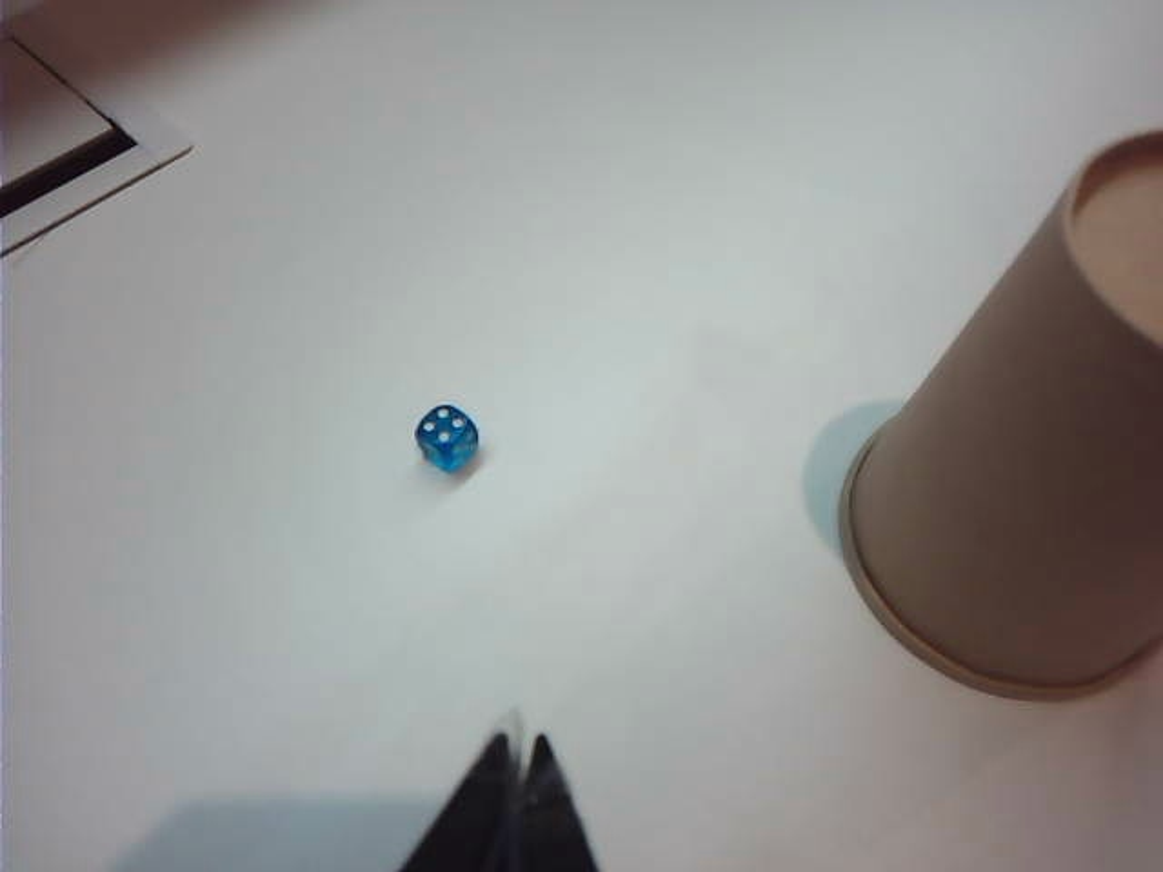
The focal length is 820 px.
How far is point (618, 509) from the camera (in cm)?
20.2
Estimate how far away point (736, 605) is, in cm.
18.8
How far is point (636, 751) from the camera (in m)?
0.172
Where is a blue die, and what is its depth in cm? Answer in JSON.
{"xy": [446, 431], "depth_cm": 20.0}
